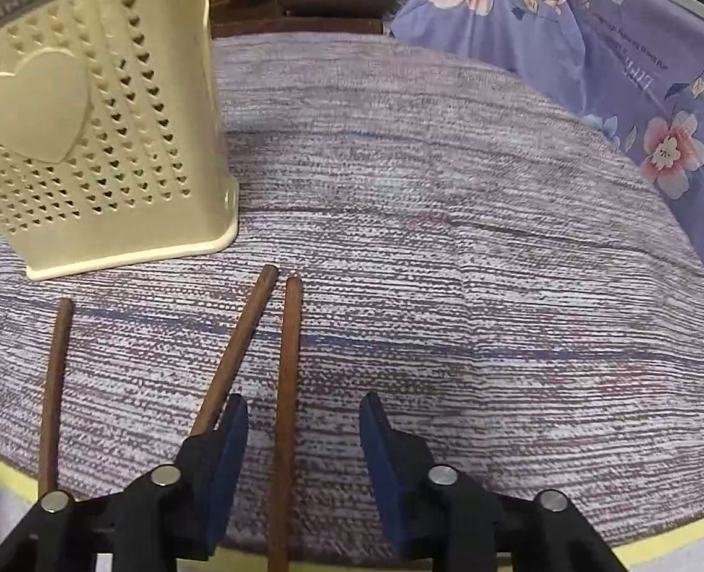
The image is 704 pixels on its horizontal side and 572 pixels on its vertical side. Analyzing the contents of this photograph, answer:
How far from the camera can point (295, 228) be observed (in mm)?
190

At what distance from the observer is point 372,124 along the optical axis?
262 mm

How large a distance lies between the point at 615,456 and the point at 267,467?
0.143 m

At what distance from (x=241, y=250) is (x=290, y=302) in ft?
0.136

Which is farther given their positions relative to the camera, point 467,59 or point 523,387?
point 467,59

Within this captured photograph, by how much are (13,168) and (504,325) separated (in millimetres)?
231

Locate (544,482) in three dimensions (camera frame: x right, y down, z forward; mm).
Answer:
(76, 72, 118)

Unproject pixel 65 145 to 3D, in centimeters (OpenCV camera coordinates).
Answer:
(-11.1, -5.9, 11.2)

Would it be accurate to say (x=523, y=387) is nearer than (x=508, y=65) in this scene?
Yes

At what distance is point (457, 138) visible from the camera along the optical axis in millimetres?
257

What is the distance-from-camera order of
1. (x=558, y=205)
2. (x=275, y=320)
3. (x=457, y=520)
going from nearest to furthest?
1. (x=457, y=520)
2. (x=275, y=320)
3. (x=558, y=205)

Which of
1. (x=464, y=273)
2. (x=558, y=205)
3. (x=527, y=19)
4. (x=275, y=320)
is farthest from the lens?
(x=527, y=19)

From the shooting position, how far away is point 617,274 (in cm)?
18.3

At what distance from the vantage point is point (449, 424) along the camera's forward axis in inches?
5.26

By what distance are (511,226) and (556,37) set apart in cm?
64.6

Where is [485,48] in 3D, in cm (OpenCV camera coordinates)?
(23.9, -40.1, 52.7)

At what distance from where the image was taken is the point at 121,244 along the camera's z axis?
6.48 inches

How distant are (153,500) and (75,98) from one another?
134mm

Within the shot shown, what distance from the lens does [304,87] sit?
303 millimetres

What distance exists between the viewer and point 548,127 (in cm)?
28.6

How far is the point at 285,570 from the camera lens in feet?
0.321

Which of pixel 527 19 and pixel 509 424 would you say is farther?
pixel 527 19

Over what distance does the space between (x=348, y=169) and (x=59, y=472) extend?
221mm
